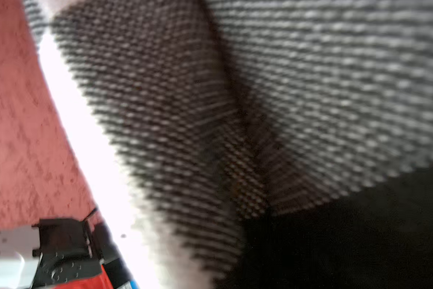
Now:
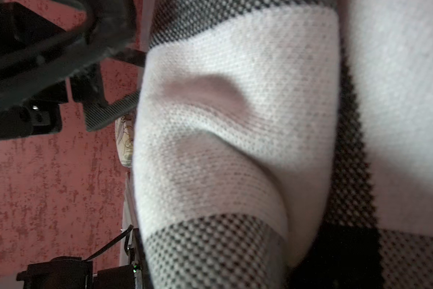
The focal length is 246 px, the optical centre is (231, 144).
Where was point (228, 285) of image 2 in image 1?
moved
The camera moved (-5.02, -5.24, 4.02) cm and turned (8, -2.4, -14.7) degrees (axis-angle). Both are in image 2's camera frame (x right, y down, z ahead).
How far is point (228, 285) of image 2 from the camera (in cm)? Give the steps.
In image 1: it moved, so can't triangulate
Estimated depth ≈ 5.7 cm
